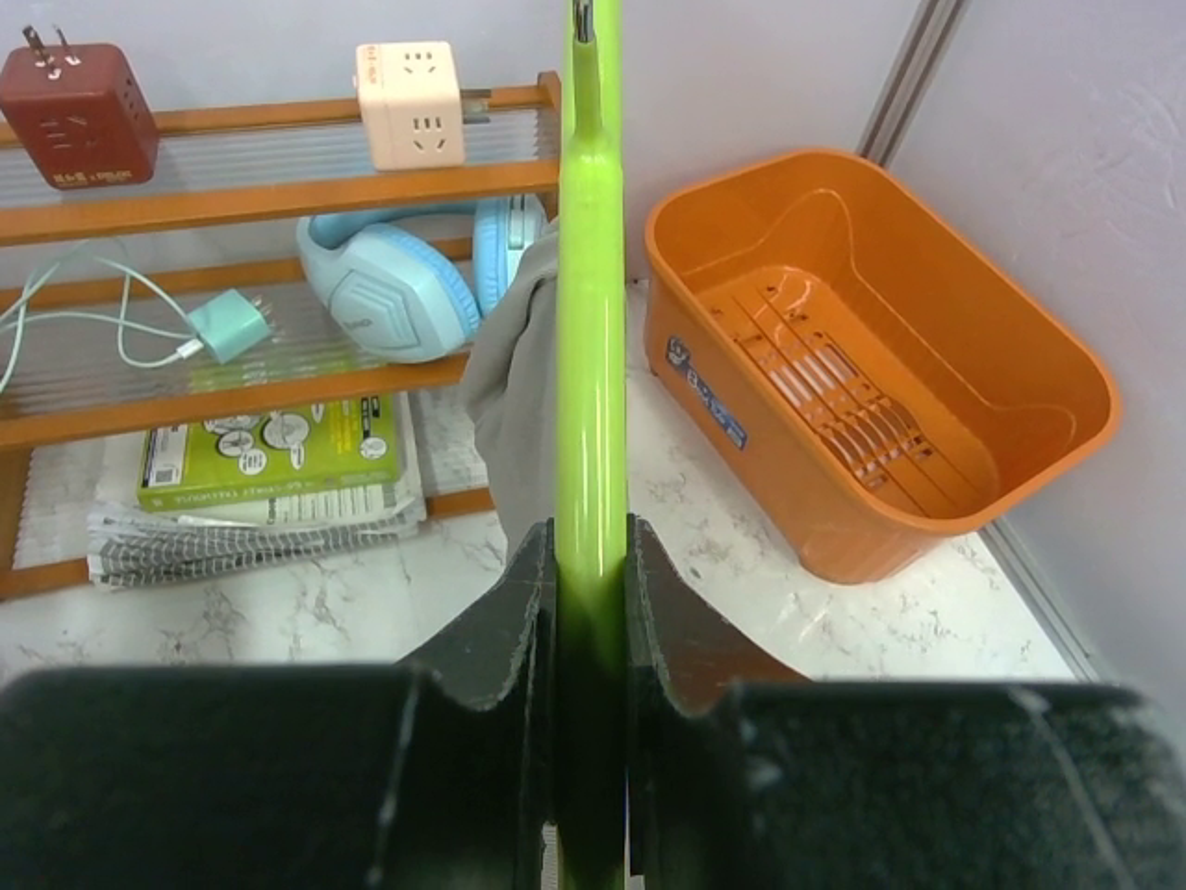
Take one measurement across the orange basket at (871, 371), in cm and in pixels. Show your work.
Real size ≈ 29.5 cm
Edges: (718, 452), (975, 251)
Size in the image = sqrt((975 - 718)^2 + (452 - 251)^2) = 326 px
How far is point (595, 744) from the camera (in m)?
0.11
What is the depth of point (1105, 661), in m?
0.67
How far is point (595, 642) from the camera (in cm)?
11.1
